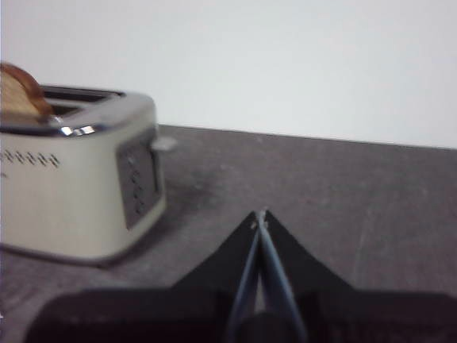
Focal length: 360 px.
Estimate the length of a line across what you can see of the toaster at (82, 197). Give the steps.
Physical span ~ 20.8 cm
Edges: (77, 261), (91, 90)
Apparent span = sqrt((91 - 77)**2 + (261 - 90)**2) = 172 px
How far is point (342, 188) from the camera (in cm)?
59.9
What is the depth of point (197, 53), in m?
0.794
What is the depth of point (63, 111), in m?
0.409
